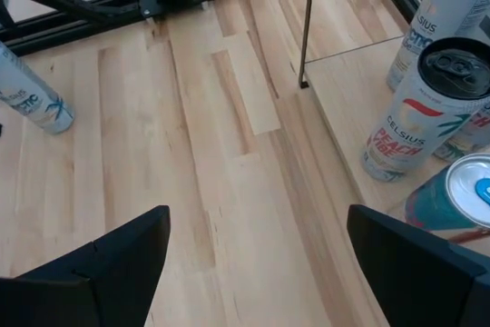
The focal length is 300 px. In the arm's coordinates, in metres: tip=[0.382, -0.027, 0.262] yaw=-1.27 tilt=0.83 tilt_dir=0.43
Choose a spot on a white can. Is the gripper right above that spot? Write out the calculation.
White can: pixel (24, 91)
Going straight down, the gripper lands at: (276, 281)
Offset right in the image ≈ -0.322 m
Offset up in the image ≈ 0.233 m
Image right, in the arm's axes = (cos(yaw), sin(yaw)) = (cos(-1.27), sin(-1.27)) = (0.296, -0.955)
Image up, in the arm's axes = (-sin(yaw), cos(yaw)) = (0.955, 0.296)
Move = offset right × image right + offset up × image up = -0.322 × (0.296, -0.955) + 0.233 × (0.955, 0.296) = (0.127, 0.376) m
Goal = tip + move = (0.382, -0.027) + (0.127, 0.376) = (0.509, 0.349) m
Length of the move = √(0.127² + 0.376²) = 0.397 m
Lined up (within 0.02 m)? 0.397 ≥ 0.02, so no
